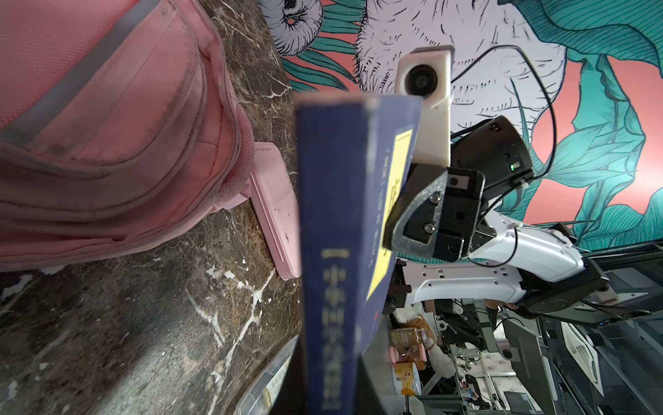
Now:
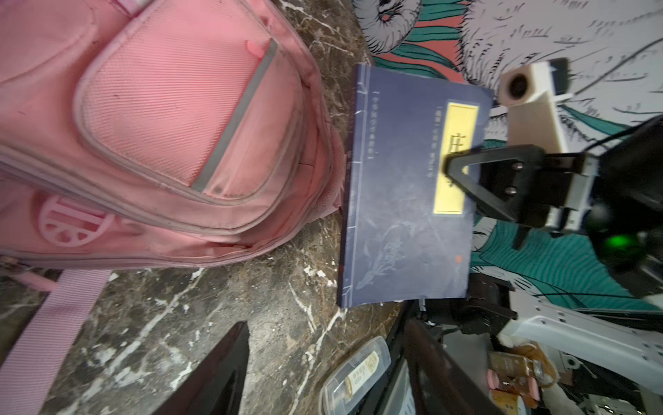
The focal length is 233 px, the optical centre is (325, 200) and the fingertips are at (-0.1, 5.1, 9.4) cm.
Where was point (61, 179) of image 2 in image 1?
out of view
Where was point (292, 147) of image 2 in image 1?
[188, 118]
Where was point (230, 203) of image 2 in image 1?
[81, 170]
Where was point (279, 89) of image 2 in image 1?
[168, 45]
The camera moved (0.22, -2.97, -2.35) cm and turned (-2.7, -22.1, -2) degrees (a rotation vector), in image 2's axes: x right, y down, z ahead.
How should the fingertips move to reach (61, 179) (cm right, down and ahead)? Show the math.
In image 1: out of view, so can't triangulate
Estimated depth ≈ 14.2 cm
Right of the camera = (x - centre x) · depth / focal length = (61 - 325) · 14.2 / 233 = -16.1 cm
Down from the camera = (y - centre y) · depth / focal length = (179 - 200) · 14.2 / 233 = -1.3 cm
From the fingertips = (right, down, depth) - fingertips = (-16.1, -1.3, 14.2) - (-0.1, 5.1, 9.4) = (-16.0, -6.4, 4.8) cm
Between the fingers? no
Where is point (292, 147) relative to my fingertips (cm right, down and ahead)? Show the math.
In image 1: (188, 118)
Lens distortion: small
Corrected for the turn = (188, 118) rotated by (2.7, 22.1, 2) degrees = (292, 114)
Shift in y = 114 - 147 = -33 px
Pixels from centre = 114 - 200 = -86 px
Depth = (focal length · move down - pixels from centre · move ahead) / shift = (233 · (-2.97) - (-86) · (-2.35)) / (-33) = (-692.01 - 202.1) / (-33) = -894.11 / (-33) = 27.1 cm
Right of the camera ≈ -3.7 cm
Down from the camera ≈ -5.7 cm
From the fingertips = (right, down, depth) - fingertips = (-3.7, -5.7, 27.1) - (-0.1, 5.1, 9.4) = (-3.6, -10.8, 17.7) cm
Between the fingers? no
